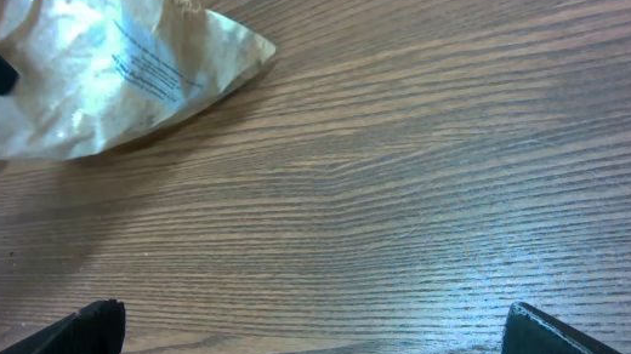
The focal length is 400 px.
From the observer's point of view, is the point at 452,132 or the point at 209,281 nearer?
the point at 452,132

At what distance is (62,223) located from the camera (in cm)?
30.4

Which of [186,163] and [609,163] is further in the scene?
[186,163]

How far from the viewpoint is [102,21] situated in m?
0.218

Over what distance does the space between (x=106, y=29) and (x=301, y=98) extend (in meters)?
0.118

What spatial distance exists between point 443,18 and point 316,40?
0.086m

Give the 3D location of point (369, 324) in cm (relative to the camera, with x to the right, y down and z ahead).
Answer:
(2.4, 6.5, 17.3)

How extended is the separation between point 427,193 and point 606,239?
0.071 meters

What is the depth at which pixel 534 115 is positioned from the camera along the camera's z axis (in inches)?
7.25

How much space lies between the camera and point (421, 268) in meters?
0.174

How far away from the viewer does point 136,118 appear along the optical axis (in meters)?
0.243

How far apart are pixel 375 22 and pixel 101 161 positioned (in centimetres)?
24.1

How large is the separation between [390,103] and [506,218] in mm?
89

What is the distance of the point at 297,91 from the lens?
258 mm

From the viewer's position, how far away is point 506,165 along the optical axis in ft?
0.588

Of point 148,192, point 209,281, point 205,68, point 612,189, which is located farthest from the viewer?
point 148,192

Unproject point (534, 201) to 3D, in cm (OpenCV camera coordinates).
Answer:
(9.3, 1.1, 16.7)

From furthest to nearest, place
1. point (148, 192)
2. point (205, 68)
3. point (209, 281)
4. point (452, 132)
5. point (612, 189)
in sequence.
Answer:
point (148, 192) > point (205, 68) > point (209, 281) > point (452, 132) > point (612, 189)

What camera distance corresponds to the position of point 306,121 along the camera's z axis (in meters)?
0.243

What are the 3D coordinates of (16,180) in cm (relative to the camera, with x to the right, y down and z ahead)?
(-28.5, 0.3, 36.8)

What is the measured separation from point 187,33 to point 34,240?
214 mm

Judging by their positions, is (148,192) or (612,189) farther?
(148,192)

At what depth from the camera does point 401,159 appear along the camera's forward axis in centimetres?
20.3
